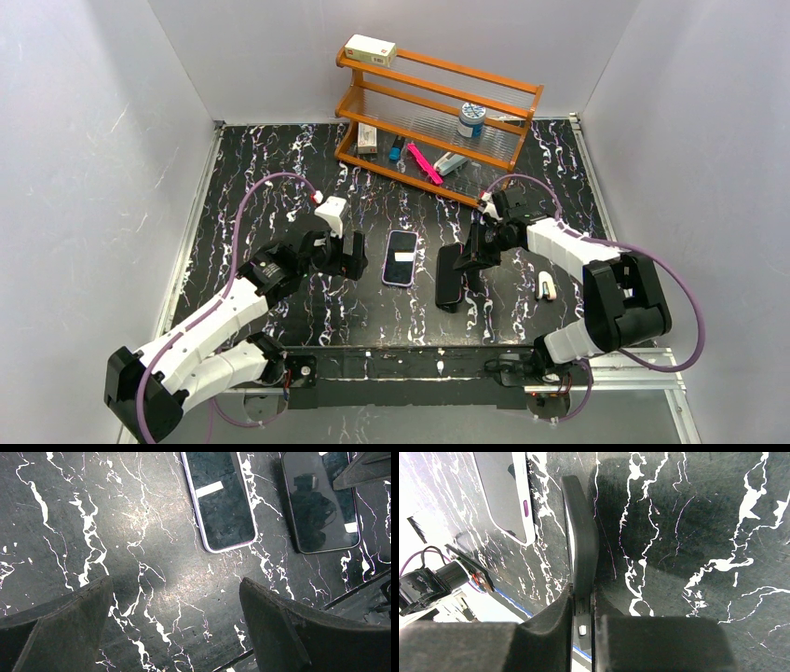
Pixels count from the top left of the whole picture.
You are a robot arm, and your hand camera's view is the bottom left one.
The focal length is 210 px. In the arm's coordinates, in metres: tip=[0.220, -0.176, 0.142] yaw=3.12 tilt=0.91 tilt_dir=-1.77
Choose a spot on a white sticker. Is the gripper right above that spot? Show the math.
White sticker: at (210, 489)
Going straight down, the gripper lands at: (155, 570)
Offset right in the image ≈ 0.069 m
Offset up in the image ≈ 0.106 m
Image right, in the arm's axes = (cos(yaw), sin(yaw)) = (cos(3.12), sin(3.12)) = (-1.000, 0.022)
Image up, in the arm's axes = (-sin(yaw), cos(yaw)) = (-0.022, -1.000)
Move = offset right × image right + offset up × image up = 0.069 × (-1.000, 0.022) + 0.106 × (-0.022, -1.000) = (-0.071, -0.104) m
Target = tip + move = (0.220, -0.176) + (-0.071, -0.104) = (0.149, -0.280) m
Distance to move = √((-0.071)² + (-0.104)²) = 0.126 m
Lined up (within 0.02 m)? 0.126 ≥ 0.02, so no
